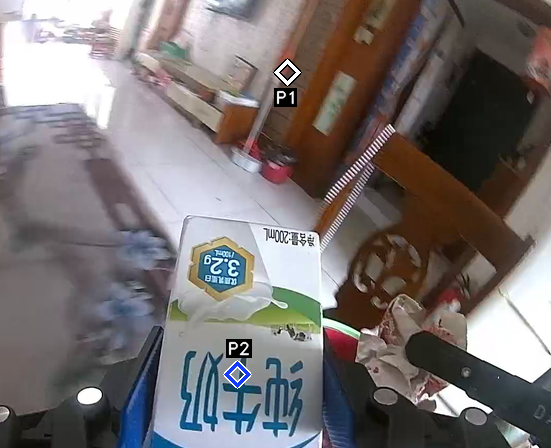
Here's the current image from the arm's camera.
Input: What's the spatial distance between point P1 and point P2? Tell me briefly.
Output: Around 2.58 meters.
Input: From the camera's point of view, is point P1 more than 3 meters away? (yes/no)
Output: No
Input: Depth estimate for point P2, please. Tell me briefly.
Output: About 0.09 meters.
